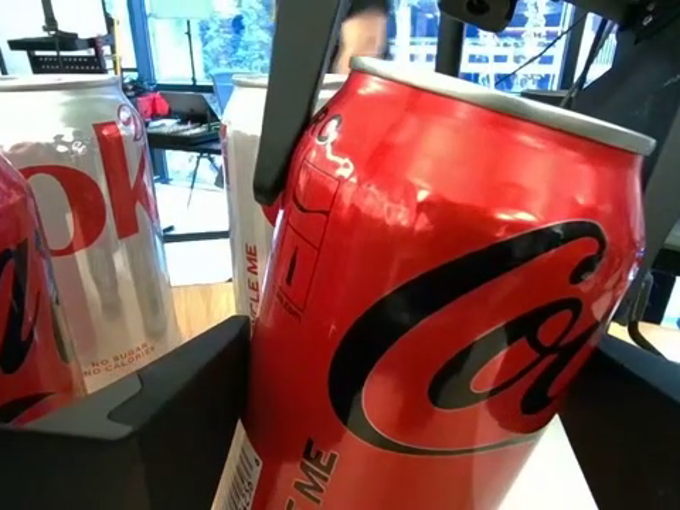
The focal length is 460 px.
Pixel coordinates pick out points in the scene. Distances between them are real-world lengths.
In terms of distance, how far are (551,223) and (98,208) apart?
144 millimetres

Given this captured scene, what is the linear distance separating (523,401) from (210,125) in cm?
222.3

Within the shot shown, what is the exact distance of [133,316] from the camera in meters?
0.175

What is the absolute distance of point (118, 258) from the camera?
0.164 metres

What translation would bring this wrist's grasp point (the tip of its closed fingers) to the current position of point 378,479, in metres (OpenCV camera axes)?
(-0.002, 0.018, -0.032)

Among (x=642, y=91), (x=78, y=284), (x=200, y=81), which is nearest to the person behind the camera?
(x=642, y=91)

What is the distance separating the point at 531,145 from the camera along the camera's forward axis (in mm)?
62

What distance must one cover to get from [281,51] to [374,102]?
0.094ft

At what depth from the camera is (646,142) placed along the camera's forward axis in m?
0.067

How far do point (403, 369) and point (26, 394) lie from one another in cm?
7.1

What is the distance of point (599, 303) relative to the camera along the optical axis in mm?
69

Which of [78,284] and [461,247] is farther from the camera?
[78,284]

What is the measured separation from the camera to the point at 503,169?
0.062 metres

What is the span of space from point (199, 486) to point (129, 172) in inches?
4.71

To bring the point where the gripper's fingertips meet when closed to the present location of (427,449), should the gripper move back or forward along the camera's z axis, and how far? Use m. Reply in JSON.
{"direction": "back", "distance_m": 0.035}

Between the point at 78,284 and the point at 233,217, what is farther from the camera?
the point at 233,217

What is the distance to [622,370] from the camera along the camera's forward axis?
7.4cm

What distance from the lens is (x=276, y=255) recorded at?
0.082 metres

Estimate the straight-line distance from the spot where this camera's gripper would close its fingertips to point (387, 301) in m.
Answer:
0.045

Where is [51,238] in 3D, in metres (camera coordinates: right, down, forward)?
(-0.095, -0.005, 0.150)

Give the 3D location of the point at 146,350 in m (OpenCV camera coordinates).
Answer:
(-0.078, 0.039, 0.183)

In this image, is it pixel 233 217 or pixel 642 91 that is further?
pixel 233 217

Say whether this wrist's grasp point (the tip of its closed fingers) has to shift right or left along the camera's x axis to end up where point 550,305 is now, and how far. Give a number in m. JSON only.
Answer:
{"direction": "right", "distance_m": 0.021}

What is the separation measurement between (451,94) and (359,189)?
0.060ft

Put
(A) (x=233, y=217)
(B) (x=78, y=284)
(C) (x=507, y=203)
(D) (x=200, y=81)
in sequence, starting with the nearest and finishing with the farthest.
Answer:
1. (C) (x=507, y=203)
2. (B) (x=78, y=284)
3. (A) (x=233, y=217)
4. (D) (x=200, y=81)

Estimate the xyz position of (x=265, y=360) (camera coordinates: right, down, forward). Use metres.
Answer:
(-0.014, 0.020, 0.085)

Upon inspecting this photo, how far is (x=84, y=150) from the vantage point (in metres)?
0.147
